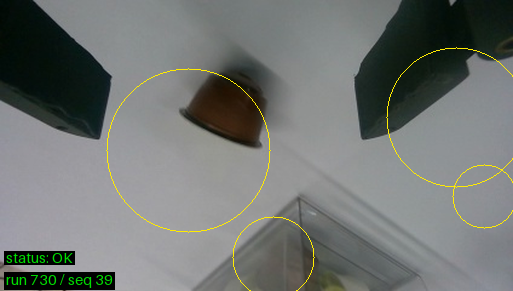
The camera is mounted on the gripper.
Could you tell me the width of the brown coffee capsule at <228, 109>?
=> 40 mm
